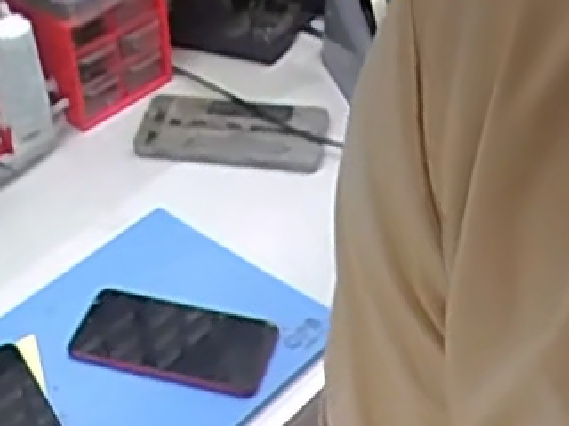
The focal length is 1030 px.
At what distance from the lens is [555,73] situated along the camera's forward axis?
23.8cm

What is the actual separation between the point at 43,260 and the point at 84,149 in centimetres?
12.8

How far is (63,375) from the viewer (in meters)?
0.774

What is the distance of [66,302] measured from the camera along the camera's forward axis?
2.713 feet

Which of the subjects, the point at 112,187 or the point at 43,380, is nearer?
the point at 43,380

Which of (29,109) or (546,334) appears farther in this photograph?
(29,109)

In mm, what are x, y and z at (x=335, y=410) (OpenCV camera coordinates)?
(17, 66, 344)

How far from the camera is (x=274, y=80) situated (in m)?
1.064

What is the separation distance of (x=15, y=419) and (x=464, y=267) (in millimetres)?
929

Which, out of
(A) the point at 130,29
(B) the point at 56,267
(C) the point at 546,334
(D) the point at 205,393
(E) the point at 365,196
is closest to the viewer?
(C) the point at 546,334

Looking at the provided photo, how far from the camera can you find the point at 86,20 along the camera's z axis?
0.981 metres

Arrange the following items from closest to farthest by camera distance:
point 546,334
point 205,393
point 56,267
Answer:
point 546,334 < point 205,393 < point 56,267

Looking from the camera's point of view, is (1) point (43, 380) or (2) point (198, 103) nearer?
(1) point (43, 380)

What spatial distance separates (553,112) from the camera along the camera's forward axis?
0.239 metres

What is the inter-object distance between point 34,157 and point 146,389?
11.81 inches

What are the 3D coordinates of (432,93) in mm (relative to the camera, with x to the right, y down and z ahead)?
(37, -30, 263)

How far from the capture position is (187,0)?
106.7 cm

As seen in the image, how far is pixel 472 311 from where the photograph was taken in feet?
0.876

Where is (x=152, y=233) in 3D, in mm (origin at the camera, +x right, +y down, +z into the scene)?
(-116, 18, 905)

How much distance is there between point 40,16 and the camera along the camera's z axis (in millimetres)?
923

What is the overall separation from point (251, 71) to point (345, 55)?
0.325ft

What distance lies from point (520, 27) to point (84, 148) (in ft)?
2.605

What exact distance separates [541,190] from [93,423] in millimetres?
562
